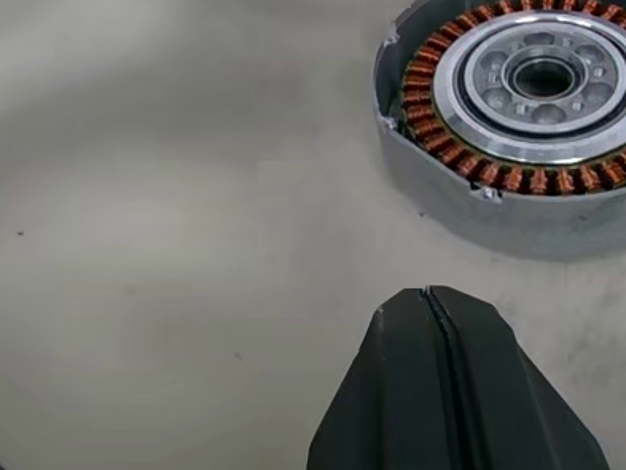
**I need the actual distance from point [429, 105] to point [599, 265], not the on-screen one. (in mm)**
62

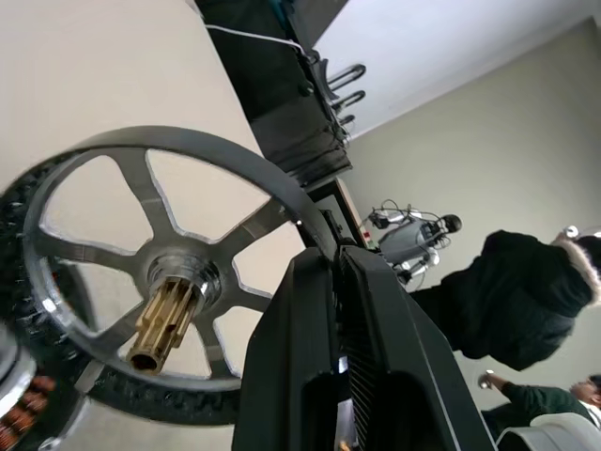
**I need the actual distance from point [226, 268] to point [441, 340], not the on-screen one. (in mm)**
57

